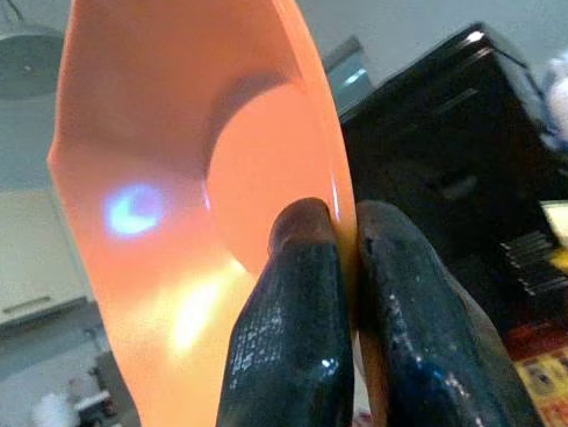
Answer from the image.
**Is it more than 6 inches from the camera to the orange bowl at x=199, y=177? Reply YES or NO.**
YES.

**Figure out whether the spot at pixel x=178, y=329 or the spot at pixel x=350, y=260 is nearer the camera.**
The spot at pixel x=350, y=260.

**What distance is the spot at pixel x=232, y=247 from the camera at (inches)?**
7.3 inches.

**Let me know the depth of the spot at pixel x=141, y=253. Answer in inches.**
8.1 inches.

